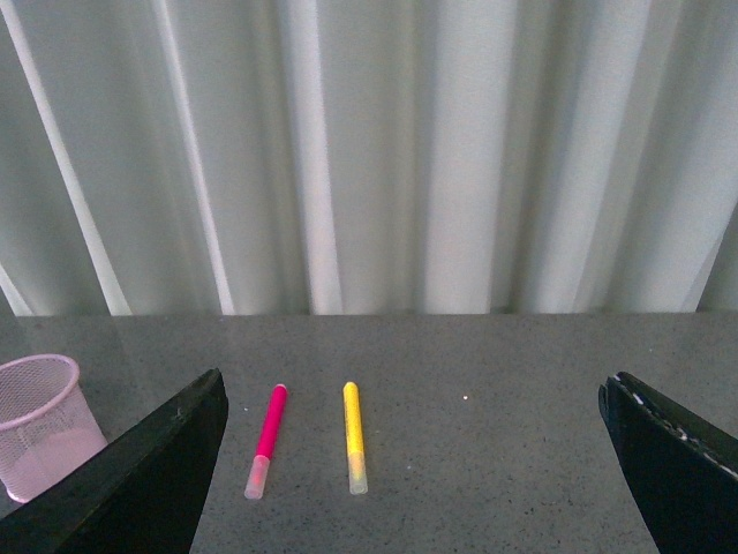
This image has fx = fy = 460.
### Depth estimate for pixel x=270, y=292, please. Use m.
Approximately 0.683 meters.

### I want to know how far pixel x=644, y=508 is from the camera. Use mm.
Depth: 86 millimeters.

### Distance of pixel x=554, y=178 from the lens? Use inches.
22.6 inches, roughly.

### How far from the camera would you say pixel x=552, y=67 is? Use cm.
The camera is 52.5 centimeters from pixel x=552, y=67.

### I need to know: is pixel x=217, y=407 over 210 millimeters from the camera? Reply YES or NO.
NO

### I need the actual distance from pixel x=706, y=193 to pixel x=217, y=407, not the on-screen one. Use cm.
Roughly 65.0 centimeters in a straight line.

